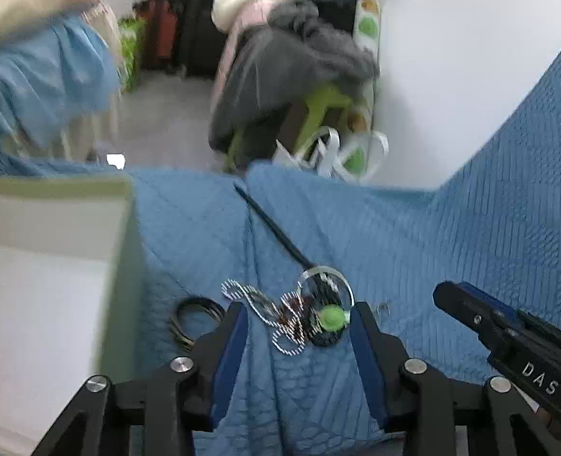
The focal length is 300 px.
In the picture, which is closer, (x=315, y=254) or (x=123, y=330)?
(x=123, y=330)

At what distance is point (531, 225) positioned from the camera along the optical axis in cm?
32.3

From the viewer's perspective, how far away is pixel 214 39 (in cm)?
122.1

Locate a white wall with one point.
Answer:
(493, 14)

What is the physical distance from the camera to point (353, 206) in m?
0.42

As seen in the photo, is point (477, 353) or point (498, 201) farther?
point (498, 201)

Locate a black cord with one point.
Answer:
(273, 229)

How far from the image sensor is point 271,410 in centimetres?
20.3

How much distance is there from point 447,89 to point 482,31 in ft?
0.61

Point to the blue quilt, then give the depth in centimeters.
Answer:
[518,215], 34.8 centimeters

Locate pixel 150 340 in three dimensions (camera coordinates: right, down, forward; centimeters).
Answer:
(-10.9, 9.1, 21.5)

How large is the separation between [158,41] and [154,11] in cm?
17.8

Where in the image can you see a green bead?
(333, 318)

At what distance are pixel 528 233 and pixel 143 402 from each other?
488 mm

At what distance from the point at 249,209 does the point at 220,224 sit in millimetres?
41

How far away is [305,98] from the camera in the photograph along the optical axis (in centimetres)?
69.2

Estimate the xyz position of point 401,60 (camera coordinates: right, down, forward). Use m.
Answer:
(0.364, -0.522, 0.748)

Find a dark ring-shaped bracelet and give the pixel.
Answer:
(194, 318)

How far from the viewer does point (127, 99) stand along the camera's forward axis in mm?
1155

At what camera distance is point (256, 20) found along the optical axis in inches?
31.83

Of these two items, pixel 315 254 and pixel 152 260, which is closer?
pixel 152 260

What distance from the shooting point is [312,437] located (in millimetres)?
196

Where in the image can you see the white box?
(22, 297)
